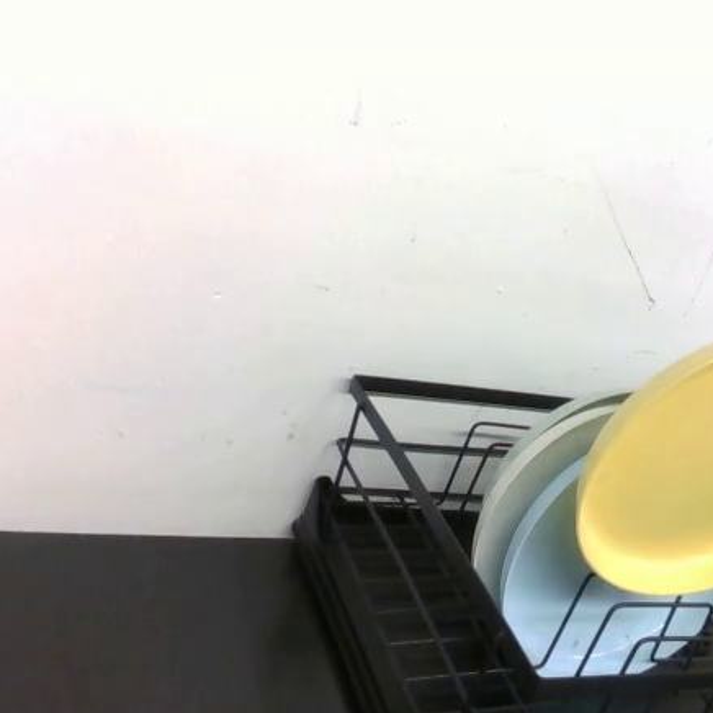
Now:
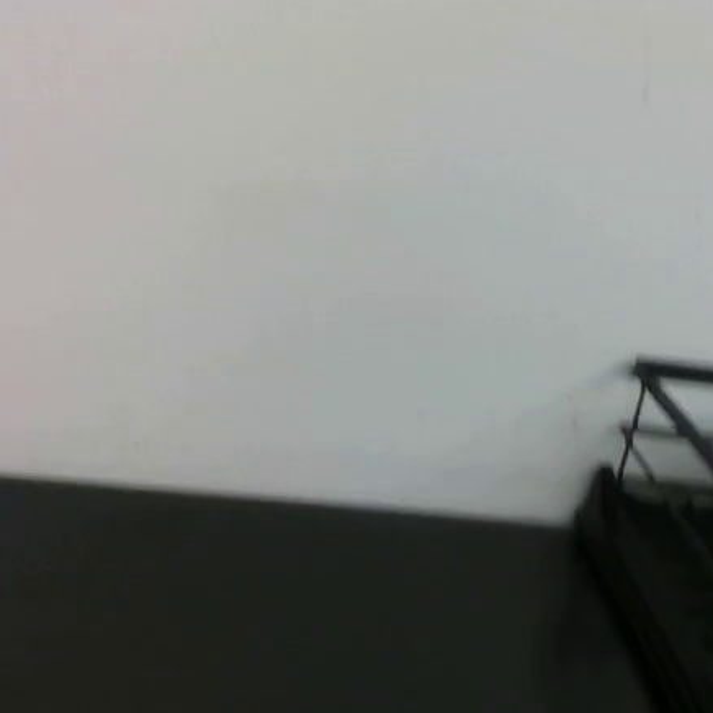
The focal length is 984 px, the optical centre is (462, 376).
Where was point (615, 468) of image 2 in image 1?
[332, 481]
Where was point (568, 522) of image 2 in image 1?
[288, 533]
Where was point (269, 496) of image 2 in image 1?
out of view
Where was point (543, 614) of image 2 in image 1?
[248, 640]
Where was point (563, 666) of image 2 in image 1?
[262, 697]
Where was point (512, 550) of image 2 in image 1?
[222, 570]
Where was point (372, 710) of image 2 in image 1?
out of view
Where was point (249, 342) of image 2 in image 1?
out of view
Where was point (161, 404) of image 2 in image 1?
out of view
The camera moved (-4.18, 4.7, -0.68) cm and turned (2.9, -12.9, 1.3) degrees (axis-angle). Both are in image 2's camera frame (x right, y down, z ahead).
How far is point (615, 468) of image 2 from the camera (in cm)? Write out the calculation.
In image 1: (332, 481)
Lens distortion: small
Without the rotation = (332, 481) rotated by (-2.9, 12.9, -1.3) degrees = (557, 532)
Shift in y = 532 − 468 = 64 px
Pixels from centre = 532 − 376 = 156 px
Depth = (focal length × move down − pixels from centre × move ahead) / shift = (984 × 4.7 − 156 × (-0.68)) / 64 = (4624.8 − (-106.08)) / 64 = 4730.88 / 64 = 73.9 cm
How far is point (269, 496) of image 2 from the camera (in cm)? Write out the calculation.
In image 1: out of view, so can't triangulate
Depth by eye ≈ 69.1 cm
